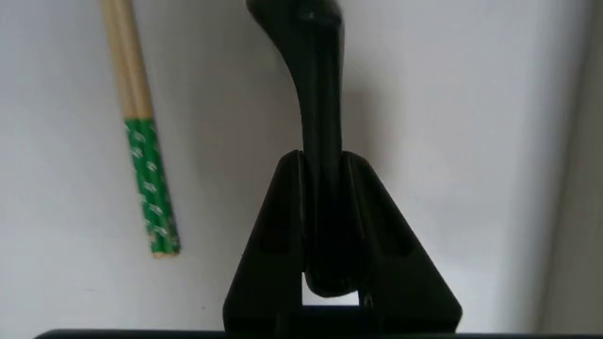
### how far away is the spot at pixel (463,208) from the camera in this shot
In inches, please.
It's 7.1 in away.

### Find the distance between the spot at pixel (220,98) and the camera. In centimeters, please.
The camera is 16.9 cm from the spot at pixel (220,98).

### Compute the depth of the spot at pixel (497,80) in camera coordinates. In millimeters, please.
It's 167 mm away.

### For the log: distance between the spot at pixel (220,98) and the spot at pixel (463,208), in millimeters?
My estimate is 153 mm.

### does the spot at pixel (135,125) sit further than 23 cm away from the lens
No.

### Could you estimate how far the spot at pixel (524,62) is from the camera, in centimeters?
Close to 16.7 cm.

